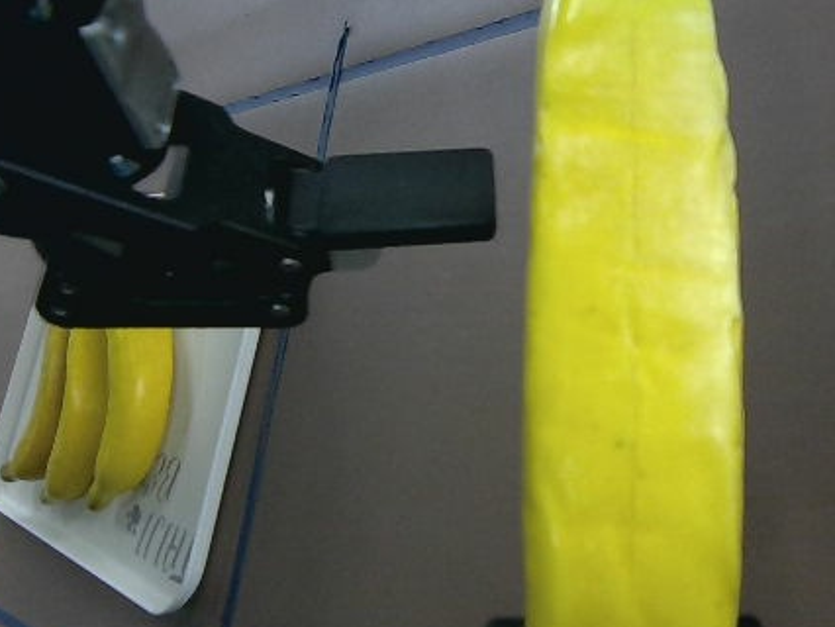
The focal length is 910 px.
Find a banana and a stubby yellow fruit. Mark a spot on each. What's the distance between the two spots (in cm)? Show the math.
Banana: at (142, 351), depth ≈ 62.0 cm
Stubby yellow fruit: at (636, 420), depth ≈ 11.8 cm
Offset across the image ≈ 29.7 cm
Depth offset = 62.0 − 11.8 = 50.2 cm
Distance = √(offset across the image² + depth offset²) = √(29.7² + 50.2²) = 58.3 cm
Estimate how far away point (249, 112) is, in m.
0.67
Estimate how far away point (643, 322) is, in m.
0.12
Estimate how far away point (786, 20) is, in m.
0.37
